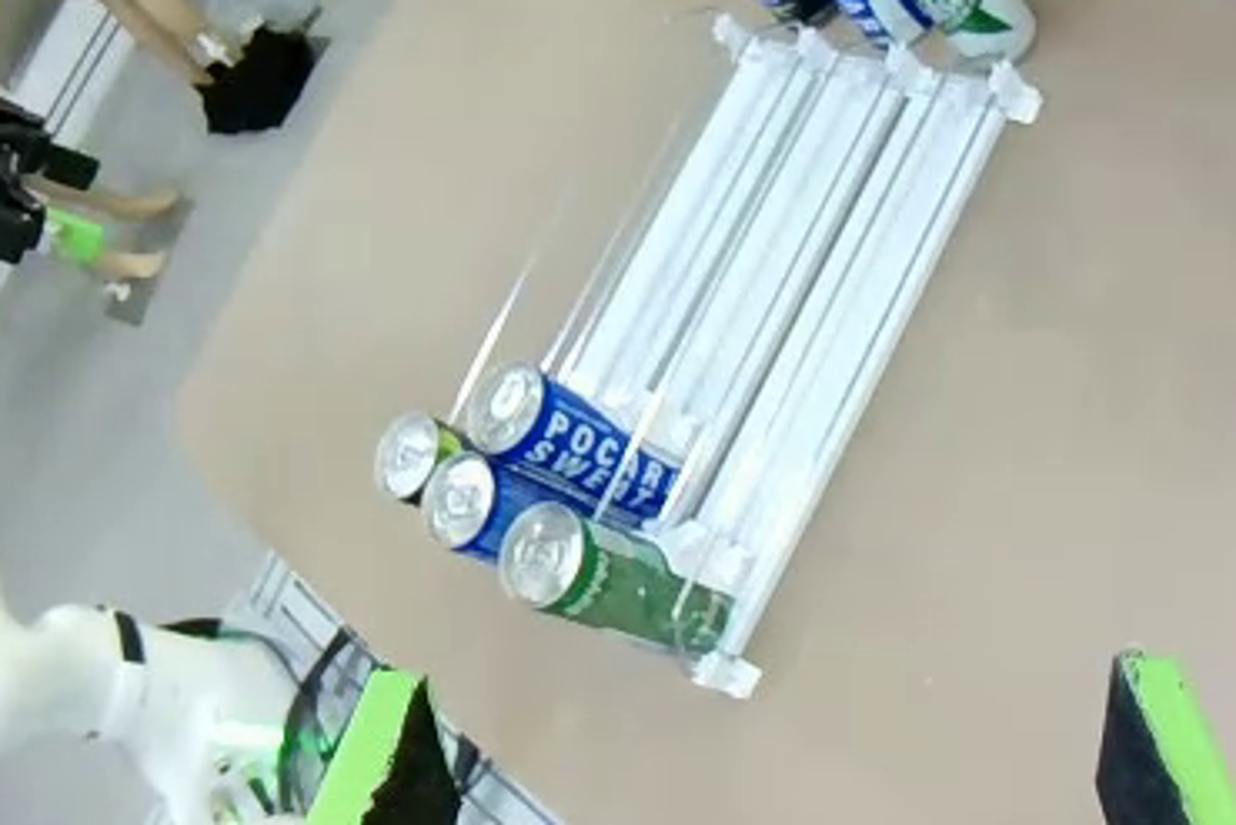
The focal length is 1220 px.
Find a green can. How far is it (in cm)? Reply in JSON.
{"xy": [592, 576], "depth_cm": 55.4}
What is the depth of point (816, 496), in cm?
66.2
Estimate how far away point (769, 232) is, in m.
0.75
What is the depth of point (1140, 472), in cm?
57.5
